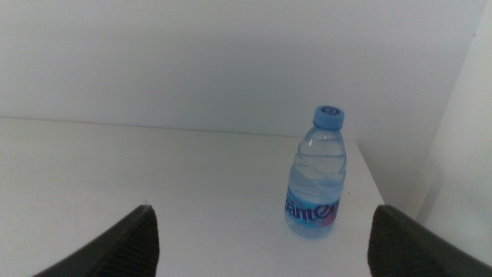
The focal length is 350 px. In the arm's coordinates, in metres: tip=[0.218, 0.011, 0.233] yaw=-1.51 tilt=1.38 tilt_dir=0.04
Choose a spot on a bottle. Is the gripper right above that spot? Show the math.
Bottle: at (317, 178)
Where the gripper would land: below the image
Error right in the image ≈ 0.084 m
Error up in the image ≈ 0.216 m
Image right, in the arm's axes = (cos(yaw), sin(yaw)) = (cos(-1.51), sin(-1.51)) = (0.061, -0.998)
Image up, in the arm's axes = (-sin(yaw), cos(yaw)) = (0.998, 0.061)
Move = error right × image right + error up × image up = 0.084 × (0.061, -0.998) + 0.216 × (0.998, 0.061) = (0.221, -0.071) m
Goal = tip + move = (0.218, 0.011) + (0.221, -0.071) = (0.439, -0.060) m
Distance to move = √(0.221² + (-0.071)²) = 0.232 m
Lined up (within 0.02 m)? 0.232 ≥ 0.02, so no
